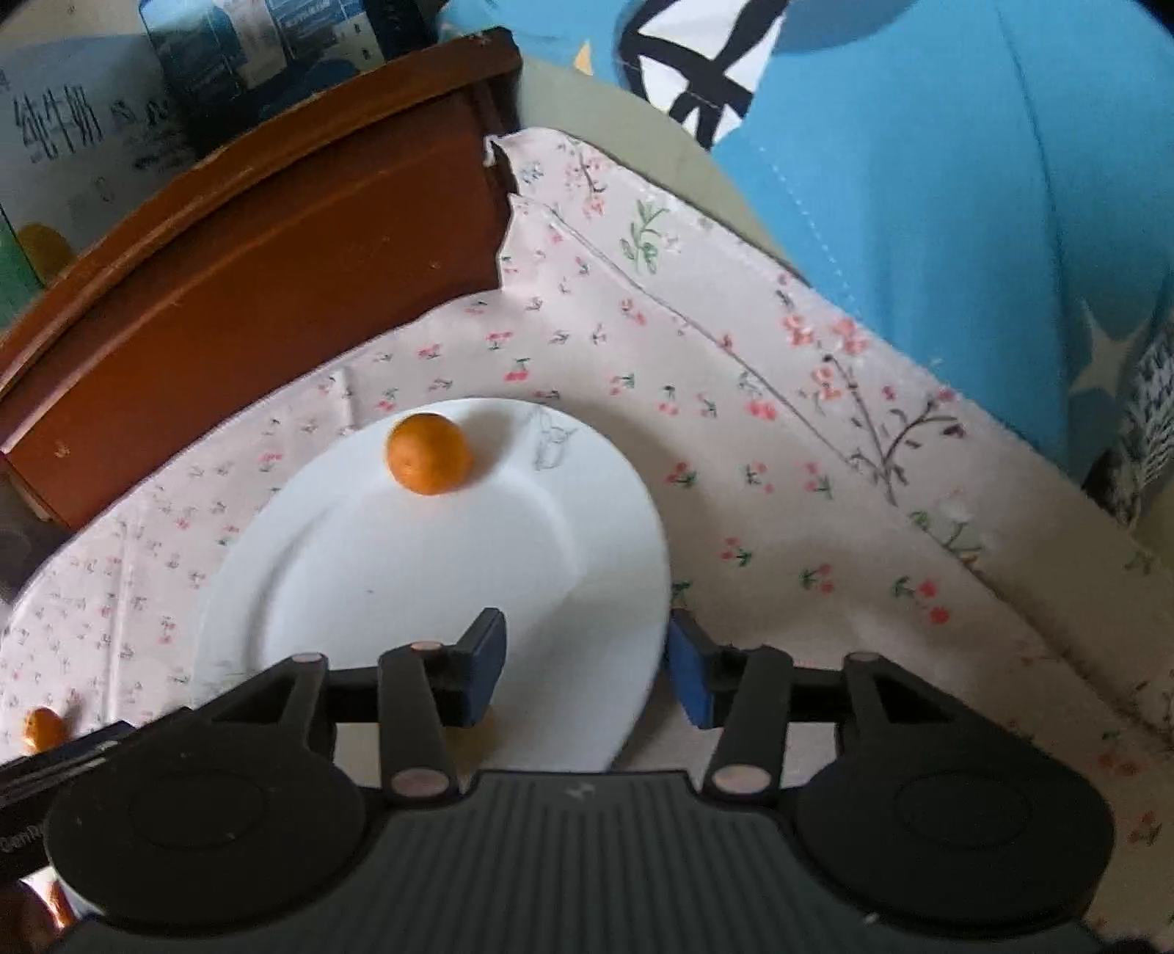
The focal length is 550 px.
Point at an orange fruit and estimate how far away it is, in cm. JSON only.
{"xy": [430, 459], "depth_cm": 21.5}
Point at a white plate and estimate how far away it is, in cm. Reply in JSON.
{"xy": [352, 568], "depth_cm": 21.5}
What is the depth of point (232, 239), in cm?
24.9
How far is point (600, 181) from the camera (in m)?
0.196
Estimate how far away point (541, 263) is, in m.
0.296
